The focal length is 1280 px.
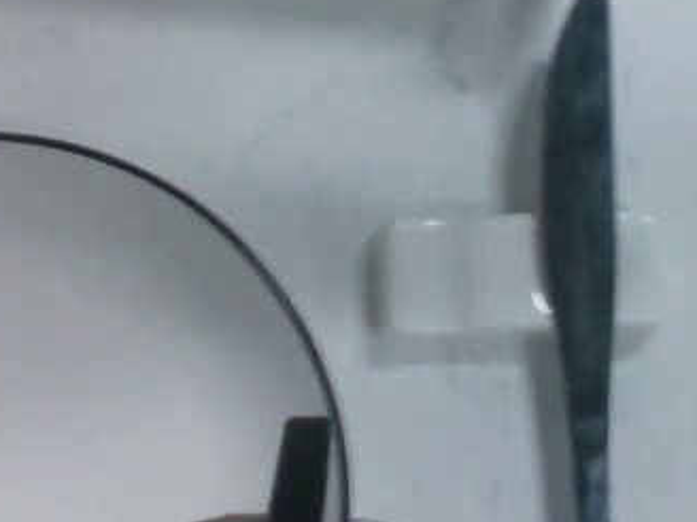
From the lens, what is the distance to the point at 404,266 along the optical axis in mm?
322

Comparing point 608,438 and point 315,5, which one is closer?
point 608,438

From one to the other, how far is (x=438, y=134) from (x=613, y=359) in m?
0.07

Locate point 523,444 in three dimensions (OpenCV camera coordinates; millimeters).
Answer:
(45, 47, 327)

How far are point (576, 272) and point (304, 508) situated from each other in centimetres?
18.2

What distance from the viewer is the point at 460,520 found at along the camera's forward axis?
0.32 meters

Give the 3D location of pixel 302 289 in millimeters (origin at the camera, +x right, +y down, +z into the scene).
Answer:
(-12, 7, 334)

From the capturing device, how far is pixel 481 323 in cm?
31.9

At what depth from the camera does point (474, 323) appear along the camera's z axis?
319 mm

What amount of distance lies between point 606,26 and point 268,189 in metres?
0.10

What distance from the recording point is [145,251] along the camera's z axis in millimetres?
331

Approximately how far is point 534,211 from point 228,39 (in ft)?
0.31

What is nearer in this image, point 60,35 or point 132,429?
point 132,429

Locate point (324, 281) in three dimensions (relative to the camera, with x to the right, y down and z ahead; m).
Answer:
(-0.006, 0.005, 0.335)

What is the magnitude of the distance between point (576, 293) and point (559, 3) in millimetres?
87

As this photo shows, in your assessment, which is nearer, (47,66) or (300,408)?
(300,408)

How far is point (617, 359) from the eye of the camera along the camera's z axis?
0.33m

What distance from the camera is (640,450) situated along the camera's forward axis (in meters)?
0.33

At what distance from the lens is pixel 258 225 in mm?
337

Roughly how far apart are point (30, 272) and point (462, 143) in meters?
0.12

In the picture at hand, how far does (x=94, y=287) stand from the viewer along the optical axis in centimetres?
33.1
